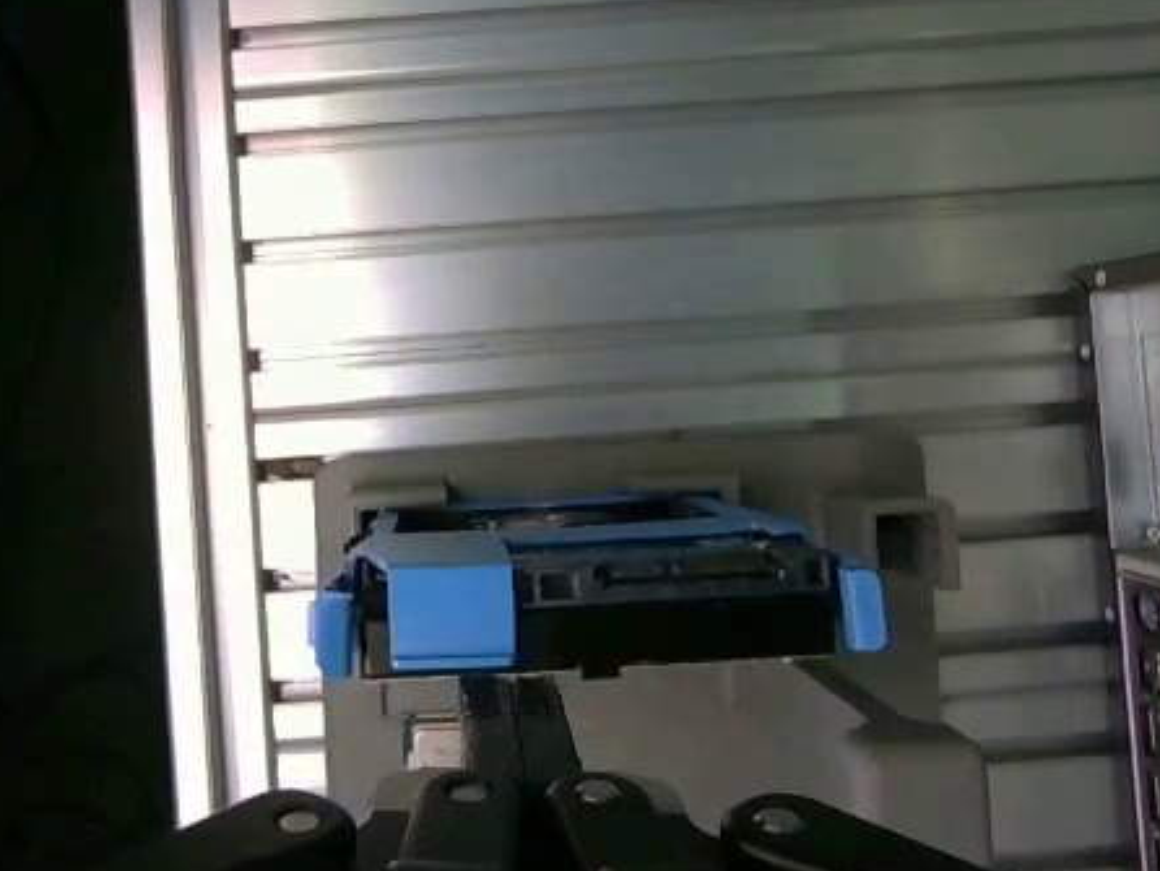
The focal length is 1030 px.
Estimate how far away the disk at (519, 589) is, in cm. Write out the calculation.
Real size: about 11.3 cm
Opposite edges: (316, 600), (877, 572)
Apparent size = sqrt((877 - 316)^2 + (600 - 572)^2) = 562 px
Distance = focal length * real size / apparent size = 1030 * 11.3 / 562 = 20.7 cm
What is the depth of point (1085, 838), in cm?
36.5
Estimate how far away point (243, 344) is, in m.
0.376
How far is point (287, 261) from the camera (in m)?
0.377
